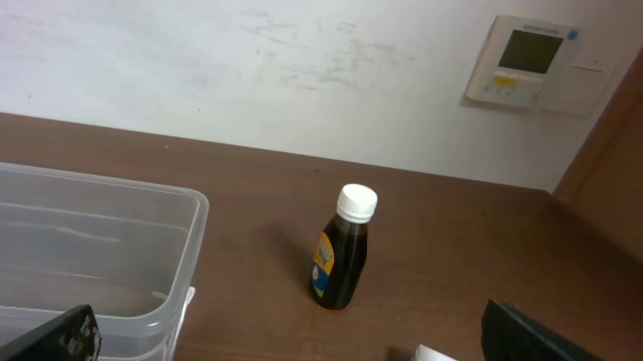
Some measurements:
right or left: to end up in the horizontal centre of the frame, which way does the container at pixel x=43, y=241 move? right
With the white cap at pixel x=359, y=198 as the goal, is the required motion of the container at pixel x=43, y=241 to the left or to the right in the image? right
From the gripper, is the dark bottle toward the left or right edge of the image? right
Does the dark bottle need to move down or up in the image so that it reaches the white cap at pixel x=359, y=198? up
